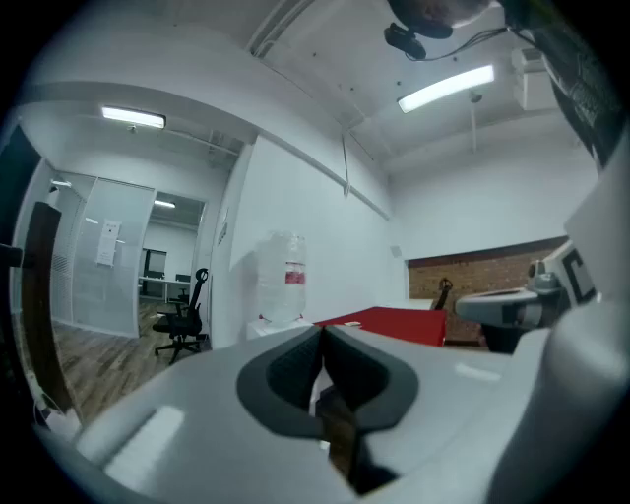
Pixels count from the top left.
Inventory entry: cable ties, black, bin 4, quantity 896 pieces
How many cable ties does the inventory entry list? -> The entry lists 896 pieces.
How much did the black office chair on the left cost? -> I can't tell its price from the photo.
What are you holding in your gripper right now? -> I don't appear to be holding anything in my gripper.
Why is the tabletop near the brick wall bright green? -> It's red, not green.
Report the depth value at the bottle at x=283, y=278. In m, please. -> About 0.65 m
